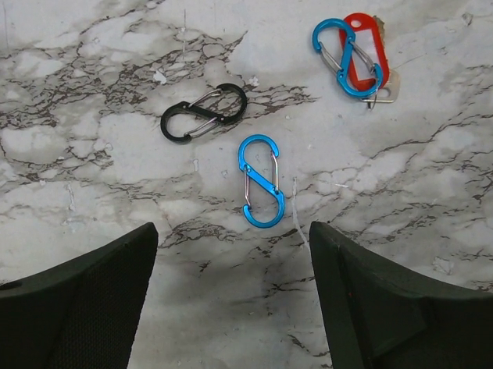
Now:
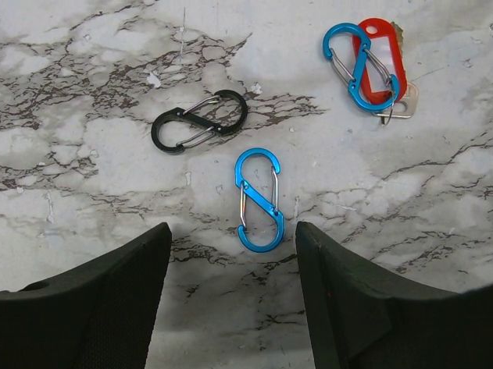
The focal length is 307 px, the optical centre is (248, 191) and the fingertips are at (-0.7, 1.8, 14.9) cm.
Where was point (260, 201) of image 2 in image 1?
[262, 182]
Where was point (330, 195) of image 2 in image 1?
[324, 174]
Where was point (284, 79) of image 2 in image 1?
[279, 72]
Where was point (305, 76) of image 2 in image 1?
[298, 68]
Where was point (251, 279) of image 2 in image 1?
[257, 253]
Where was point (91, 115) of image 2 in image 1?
[104, 112]
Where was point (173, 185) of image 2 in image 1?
[182, 171]
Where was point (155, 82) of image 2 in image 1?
[161, 79]
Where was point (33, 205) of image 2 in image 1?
[56, 196]
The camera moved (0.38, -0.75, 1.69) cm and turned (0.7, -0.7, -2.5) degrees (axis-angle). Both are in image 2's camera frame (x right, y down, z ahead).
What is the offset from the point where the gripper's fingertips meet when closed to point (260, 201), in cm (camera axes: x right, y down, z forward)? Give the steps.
Match in image 1: (262, 182)
Lens distortion: small
Corrected for the turn = (262, 182) rotated by (-0.7, 0.7, 2.5) degrees = (266, 186)
Disparity in y = 186 - 201 = -15 px
Pixels from centre = 186 - 191 = -5 px
Depth = (focal length * move down - pixels from centre * move ahead) / disparity = (307 * (-0.75) - (-5) * 1.69) / (-15) = (-230.25 - (-8.45)) / (-15) = -221.8 / (-15) = 14.8 cm
Right of the camera = (x - centre x) * depth / focal length = (260 - 248) * 14.8 / 307 = 0.6 cm
Down from the camera = (y - centre y) * depth / focal length = (201 - 191) * 14.8 / 307 = 0.5 cm
From the fingertips = (right, down, depth) - fingertips = (0.6, 0.5, 14.8) - (-0.7, 1.8, 14.9) = (1.3, -1.3, -0.1) cm
Would the fingertips close on that exact spot? maybe
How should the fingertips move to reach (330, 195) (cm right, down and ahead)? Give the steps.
Match in image 1: (324, 174)
Lens distortion: small
Corrected for the turn = (324, 174) rotated by (-0.7, 0.7, 2.5) degrees = (329, 181)
Disparity in y = 181 - 195 = -14 px
Pixels from centre = 181 - 191 = -10 px
Depth = (focal length * move down - pixels from centre * move ahead) / disparity = (307 * (-0.75) - (-10) * 1.69) / (-14) = (-230.25 - (-16.9)) / (-14) = -213.35 / (-14) = 15.2 cm
Right of the camera = (x - centre x) * depth / focal length = (330 - 248) * 15.2 / 307 = 4.1 cm
Down from the camera = (y - centre y) * depth / focal length = (195 - 191) * 15.2 / 307 = 0.2 cm
From the fingertips = (right, down, depth) - fingertips = (4.1, 0.2, 15.2) - (-0.7, 1.8, 14.9) = (4.8, -1.6, 0.3) cm
Would the fingertips close on that exact spot? maybe
